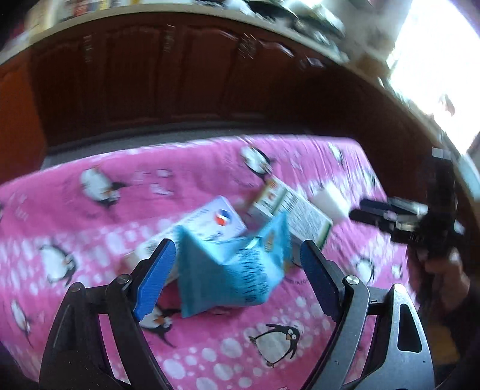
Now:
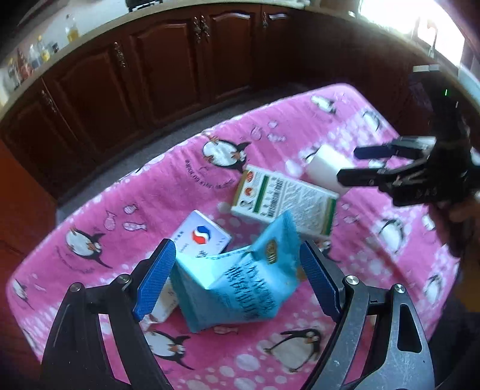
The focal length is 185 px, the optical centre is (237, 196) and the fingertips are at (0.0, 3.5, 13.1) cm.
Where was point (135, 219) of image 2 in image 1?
[164, 184]
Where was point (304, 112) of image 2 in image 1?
[321, 154]
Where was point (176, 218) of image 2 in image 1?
[201, 198]
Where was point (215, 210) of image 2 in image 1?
[234, 203]
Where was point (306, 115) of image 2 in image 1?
[322, 157]
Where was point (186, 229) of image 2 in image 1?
[210, 208]
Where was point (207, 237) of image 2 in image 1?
[227, 221]
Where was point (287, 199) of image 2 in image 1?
[298, 212]
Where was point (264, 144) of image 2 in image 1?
[286, 166]
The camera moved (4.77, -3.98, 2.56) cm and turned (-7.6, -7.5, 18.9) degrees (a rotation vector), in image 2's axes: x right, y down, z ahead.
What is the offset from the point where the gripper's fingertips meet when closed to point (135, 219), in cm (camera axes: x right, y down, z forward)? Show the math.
In image 1: (164, 184)
Lens distortion: too large to triangulate
Depth by eye ≈ 16.9 cm
Right of the camera ≈ -10.5 cm
Down from the camera ≈ 2.4 cm
Offset = (right, down, depth) - fingertips = (-10.5, 2.4, 16.9) - (0.0, 3.5, 13.1) = (-10.5, -1.1, 3.8) cm
Between the fingers? no
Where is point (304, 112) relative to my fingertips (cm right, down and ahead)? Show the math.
In image 1: (321, 154)
Lens distortion: significant, but it mostly cancels in the depth
With the camera's turn undone = (321, 154) rotated by (7.6, 7.5, -18.9) degrees = (332, 91)
Shift in x = 332 - 304 = 28 px
Pixels from centre = 332 - 237 = 95 px
Depth = (focal length × move right - pixels from centre × move ahead) / shift = (185 × 4.77 - 95 × 2.56) / 28 = (882.45 - 243.2) / 28 = 639.25 / 28 = 22.8 cm
Right of the camera ≈ 9.4 cm
Down from the camera ≈ -11.7 cm
Offset = (right, down, depth) - fingertips = (9.4, -11.7, 22.8) - (0.0, 3.5, 13.1) = (9.4, -15.2, 9.7) cm
Between the fingers? no
